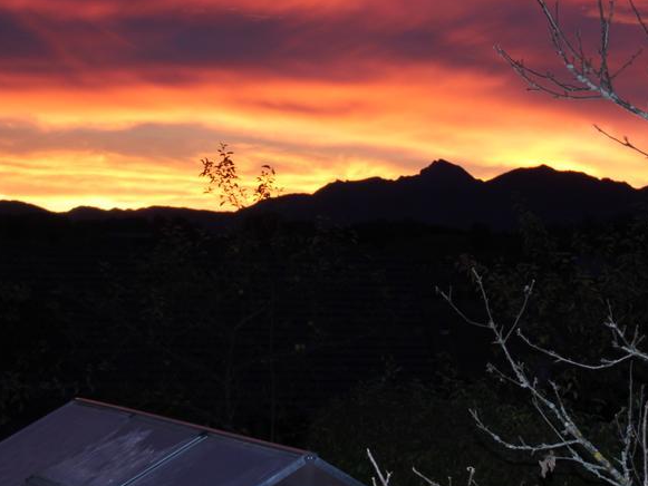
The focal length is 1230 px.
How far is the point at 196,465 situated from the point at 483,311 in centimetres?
1233

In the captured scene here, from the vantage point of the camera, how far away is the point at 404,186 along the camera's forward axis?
36701mm

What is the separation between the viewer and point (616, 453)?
37.1ft

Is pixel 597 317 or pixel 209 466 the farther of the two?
pixel 597 317

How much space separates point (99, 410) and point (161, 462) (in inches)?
80.3

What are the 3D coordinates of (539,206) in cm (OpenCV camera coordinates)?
(333, -56, 1888)

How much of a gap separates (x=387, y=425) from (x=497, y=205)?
15.0m

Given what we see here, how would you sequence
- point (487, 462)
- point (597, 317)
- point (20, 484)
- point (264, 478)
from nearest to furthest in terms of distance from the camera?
point (264, 478) → point (20, 484) → point (487, 462) → point (597, 317)

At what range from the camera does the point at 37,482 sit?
8.91m

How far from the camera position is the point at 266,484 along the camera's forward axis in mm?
6980

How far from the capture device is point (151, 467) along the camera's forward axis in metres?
8.10

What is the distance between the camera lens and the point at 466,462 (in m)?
11.1

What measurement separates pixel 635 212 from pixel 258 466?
1187cm

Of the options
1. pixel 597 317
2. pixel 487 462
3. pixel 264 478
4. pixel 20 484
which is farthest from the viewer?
pixel 597 317

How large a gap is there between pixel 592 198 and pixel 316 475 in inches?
870

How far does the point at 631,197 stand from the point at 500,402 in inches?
201

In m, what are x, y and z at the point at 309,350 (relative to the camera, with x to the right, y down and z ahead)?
(-0.22, 1.63, 18.76)

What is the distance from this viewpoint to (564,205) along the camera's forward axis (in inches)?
905

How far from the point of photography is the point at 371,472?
1136 centimetres

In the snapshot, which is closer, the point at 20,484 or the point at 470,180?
the point at 20,484

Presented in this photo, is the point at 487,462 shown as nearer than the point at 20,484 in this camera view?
No

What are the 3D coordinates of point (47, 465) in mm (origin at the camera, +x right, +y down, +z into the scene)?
(-2023, 1628, 9201)

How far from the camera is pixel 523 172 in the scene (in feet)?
93.2
